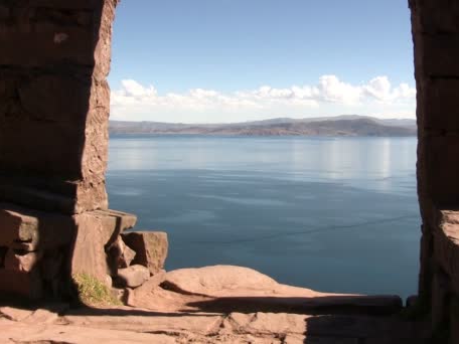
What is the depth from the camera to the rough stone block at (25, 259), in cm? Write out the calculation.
Edge pixels: (5, 256), (40, 259)
True span across the view: about 30.4 cm
Apparent span = sqrt((40 - 5)^2 + (259 - 256)^2) = 35 px
Focal length: about 560 px
Distance from the camera = focal length * true span / apparent span = 560 * 30.4 / 35 = 486.4 cm
